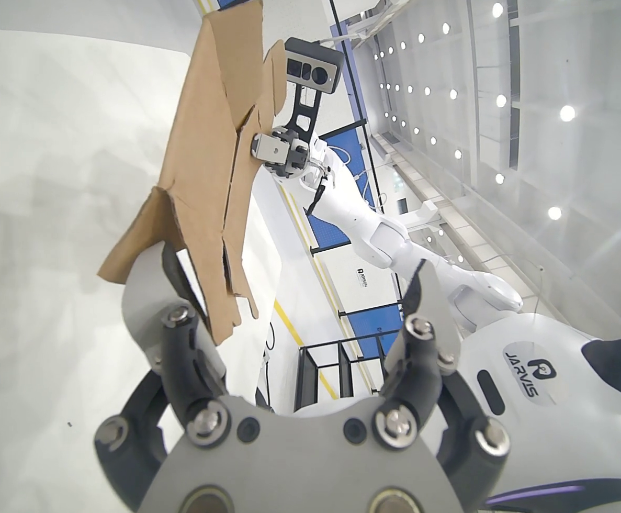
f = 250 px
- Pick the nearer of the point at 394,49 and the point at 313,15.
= point at 313,15
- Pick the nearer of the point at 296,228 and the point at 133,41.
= point at 133,41
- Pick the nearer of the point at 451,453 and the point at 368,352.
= point at 451,453
